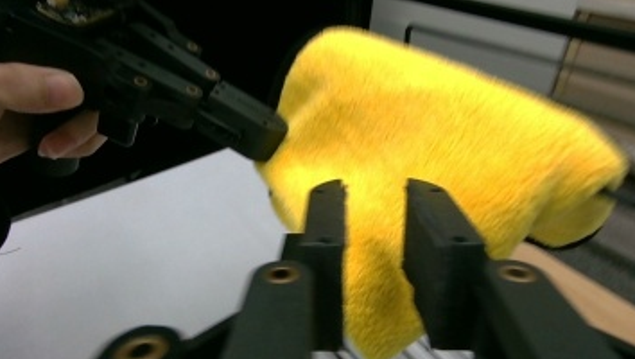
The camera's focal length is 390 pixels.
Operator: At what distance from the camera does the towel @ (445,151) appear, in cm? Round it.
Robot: About 14 cm.
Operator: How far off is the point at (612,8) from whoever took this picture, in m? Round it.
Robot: I'd say 1.04 m.
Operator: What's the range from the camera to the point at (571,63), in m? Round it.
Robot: About 1.21 m.
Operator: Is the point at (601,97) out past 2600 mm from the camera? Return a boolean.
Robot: False
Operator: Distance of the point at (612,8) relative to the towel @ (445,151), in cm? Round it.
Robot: Best guess: 127 cm.
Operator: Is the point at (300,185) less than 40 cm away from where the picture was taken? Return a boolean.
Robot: True
